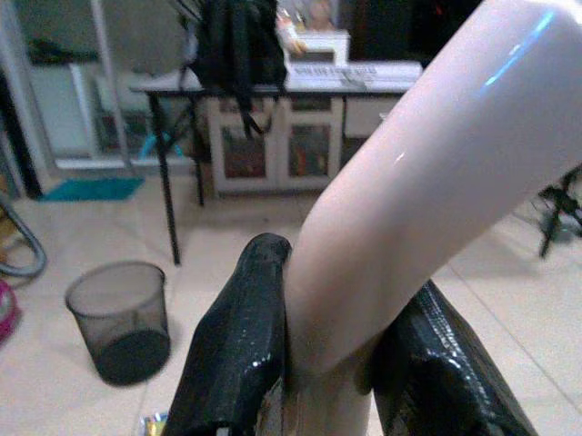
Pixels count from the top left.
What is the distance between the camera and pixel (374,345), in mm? That's 65 millimetres.
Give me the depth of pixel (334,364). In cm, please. It's roughly 6.6 centimetres from the lens.
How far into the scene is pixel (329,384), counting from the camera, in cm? It's roughly 6.9 centimetres from the lens.
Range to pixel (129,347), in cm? 85.8 centimetres from the camera.
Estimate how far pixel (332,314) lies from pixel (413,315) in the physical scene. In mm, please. Close to 14 millimetres.
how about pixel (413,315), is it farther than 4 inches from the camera No
